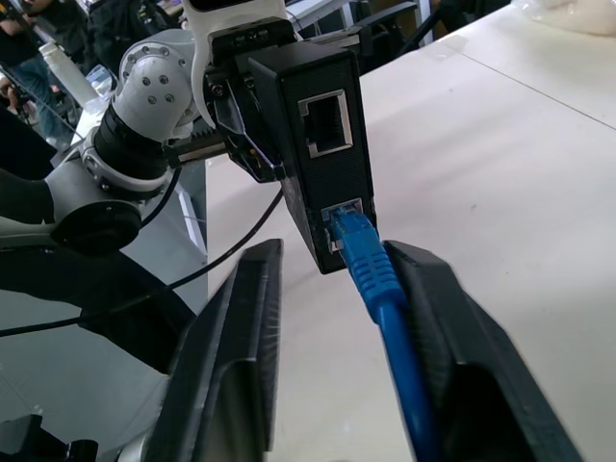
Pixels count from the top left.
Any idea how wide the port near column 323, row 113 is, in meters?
Maybe 0.012 m.
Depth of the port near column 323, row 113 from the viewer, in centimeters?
Roughly 10.0 cm.
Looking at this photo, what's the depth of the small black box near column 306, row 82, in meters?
Maybe 0.095 m.
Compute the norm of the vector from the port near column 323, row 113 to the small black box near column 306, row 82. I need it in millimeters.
approx 9 mm
